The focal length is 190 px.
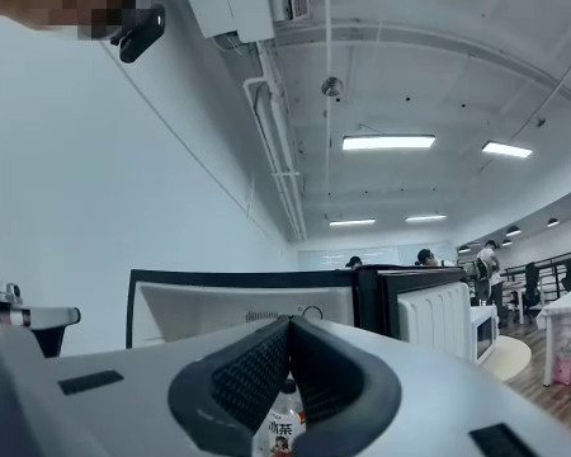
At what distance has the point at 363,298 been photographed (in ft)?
0.640

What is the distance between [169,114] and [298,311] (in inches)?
52.91

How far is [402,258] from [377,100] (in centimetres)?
442.2

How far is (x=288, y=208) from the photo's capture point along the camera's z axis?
3.768 metres

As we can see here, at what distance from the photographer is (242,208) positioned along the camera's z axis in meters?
2.343

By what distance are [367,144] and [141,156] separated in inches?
89.05

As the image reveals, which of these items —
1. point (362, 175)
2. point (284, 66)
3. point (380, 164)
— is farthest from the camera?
point (362, 175)

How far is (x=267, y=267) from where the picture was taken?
3308 mm

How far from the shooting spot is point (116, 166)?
2.245ft

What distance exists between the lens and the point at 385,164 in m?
3.751

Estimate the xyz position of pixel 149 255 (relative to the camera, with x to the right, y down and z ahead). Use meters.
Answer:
(-0.722, 0.149, 0.892)

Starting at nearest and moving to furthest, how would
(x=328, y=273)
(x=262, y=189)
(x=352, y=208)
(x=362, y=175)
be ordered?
(x=328, y=273) → (x=262, y=189) → (x=362, y=175) → (x=352, y=208)

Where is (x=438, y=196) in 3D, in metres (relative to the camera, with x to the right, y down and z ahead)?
(4.508, -0.928, 4.702)

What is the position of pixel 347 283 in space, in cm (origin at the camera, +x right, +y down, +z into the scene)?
(8.0, 7.2, 23.8)

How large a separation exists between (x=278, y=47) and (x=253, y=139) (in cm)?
143.9

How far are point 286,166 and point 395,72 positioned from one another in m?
1.959

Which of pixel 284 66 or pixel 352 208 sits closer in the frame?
pixel 284 66

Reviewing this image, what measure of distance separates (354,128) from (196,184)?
2740mm

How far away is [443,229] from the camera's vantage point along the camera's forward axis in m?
4.790

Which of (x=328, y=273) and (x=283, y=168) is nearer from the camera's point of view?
(x=328, y=273)

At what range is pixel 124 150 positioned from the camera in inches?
28.53

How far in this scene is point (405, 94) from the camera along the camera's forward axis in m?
2.110

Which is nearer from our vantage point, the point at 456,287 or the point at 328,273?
the point at 328,273
